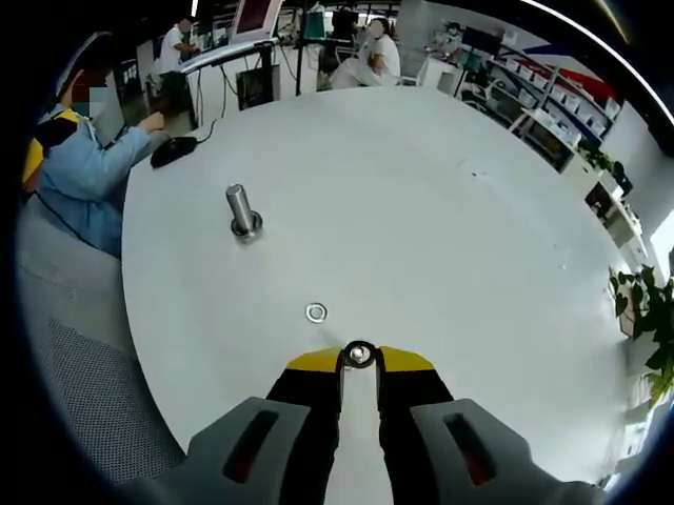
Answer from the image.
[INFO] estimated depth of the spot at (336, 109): 450 mm.
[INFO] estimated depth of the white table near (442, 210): 292 mm.
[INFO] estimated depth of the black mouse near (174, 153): 292 mm.
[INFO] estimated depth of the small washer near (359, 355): 113 mm.
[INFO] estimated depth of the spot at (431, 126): 471 mm.
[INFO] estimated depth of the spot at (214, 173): 286 mm.
